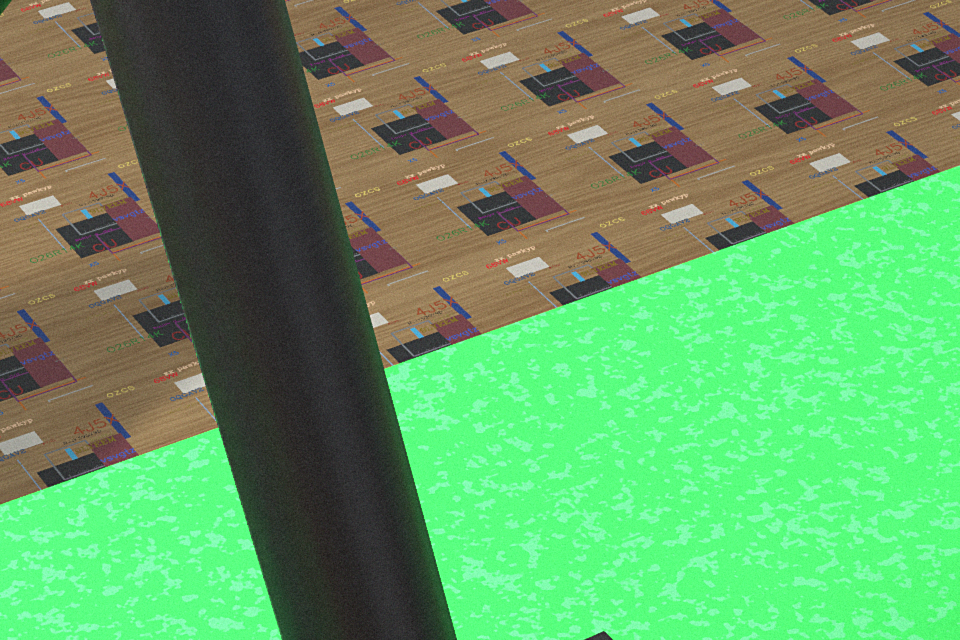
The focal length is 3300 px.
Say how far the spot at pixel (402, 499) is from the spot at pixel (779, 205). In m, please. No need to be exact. 2.2 m
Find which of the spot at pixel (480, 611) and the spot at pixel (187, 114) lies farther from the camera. the spot at pixel (480, 611)
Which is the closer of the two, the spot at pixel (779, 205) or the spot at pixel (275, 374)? the spot at pixel (275, 374)
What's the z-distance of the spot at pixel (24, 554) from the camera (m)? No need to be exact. 1.6 m
